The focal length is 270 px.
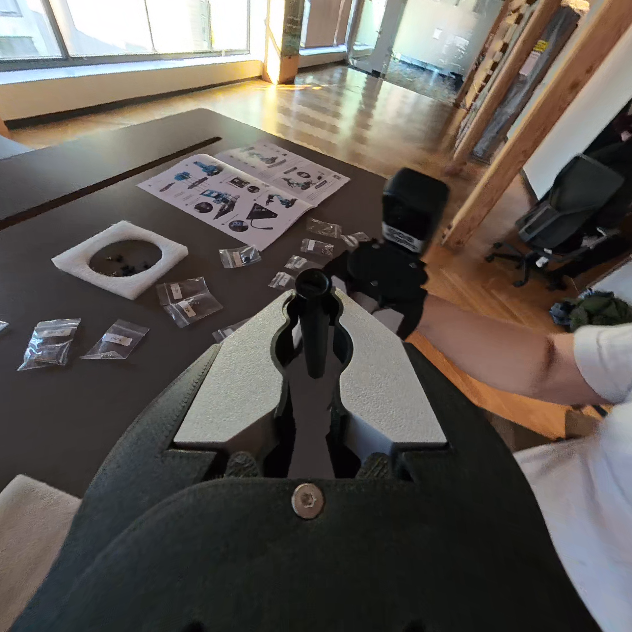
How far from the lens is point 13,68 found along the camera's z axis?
7.908ft

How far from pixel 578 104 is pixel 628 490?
6.32 m

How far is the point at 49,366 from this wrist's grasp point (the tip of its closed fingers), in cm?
31.1

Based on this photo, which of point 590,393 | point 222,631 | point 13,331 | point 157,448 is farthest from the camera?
point 590,393

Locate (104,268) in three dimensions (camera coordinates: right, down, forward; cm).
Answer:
(-29.3, -6.6, 36.8)

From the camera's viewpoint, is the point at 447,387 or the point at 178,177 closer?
the point at 447,387

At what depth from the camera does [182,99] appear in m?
3.71

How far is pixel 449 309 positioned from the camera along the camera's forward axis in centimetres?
33.1

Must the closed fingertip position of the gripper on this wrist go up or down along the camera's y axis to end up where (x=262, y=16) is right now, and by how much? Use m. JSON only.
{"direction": "up", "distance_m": 5.257}

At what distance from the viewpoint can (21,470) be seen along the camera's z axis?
223 millimetres

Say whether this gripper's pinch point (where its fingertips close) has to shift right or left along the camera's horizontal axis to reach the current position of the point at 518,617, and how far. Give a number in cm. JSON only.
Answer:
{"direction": "right", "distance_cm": 2.9}

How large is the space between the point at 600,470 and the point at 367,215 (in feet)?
1.78

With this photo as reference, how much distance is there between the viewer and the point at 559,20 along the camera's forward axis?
377.1 centimetres

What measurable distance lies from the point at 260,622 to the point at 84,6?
4800 mm

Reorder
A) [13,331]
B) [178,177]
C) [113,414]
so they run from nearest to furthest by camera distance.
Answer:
[113,414]
[13,331]
[178,177]

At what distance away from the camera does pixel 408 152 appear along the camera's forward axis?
432.3cm

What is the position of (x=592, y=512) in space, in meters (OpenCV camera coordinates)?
(0.259, 0.184, 0.248)

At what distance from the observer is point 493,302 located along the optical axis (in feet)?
7.53

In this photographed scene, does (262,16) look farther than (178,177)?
Yes

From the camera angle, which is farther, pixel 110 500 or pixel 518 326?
pixel 518 326

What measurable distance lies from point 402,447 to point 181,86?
17.320ft

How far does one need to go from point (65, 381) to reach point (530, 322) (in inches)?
111.83

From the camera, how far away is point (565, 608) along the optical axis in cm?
4.1

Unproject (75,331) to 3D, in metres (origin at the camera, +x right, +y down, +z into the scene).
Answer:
(-0.277, 0.018, 0.305)

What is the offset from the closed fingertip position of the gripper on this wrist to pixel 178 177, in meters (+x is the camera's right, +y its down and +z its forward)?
(-0.279, -0.266, 0.386)

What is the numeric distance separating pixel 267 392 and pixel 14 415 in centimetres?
32.1

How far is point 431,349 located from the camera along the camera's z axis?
5.854 feet
